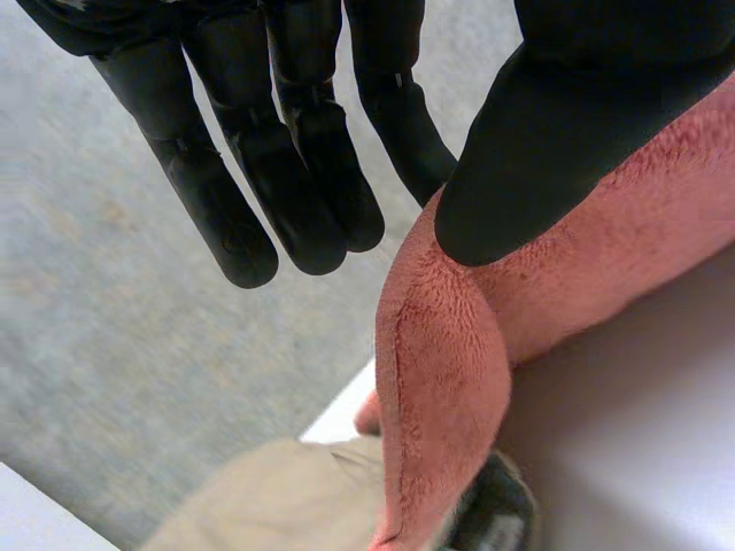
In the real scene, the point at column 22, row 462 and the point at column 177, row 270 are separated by 12.4 in, point to point.
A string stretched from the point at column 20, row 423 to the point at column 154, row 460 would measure 6.9 in.
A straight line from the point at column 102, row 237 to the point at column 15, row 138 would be 6.4 in long.
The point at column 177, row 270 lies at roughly 24.7 in from the camera.
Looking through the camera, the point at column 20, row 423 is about 22.9 in away.
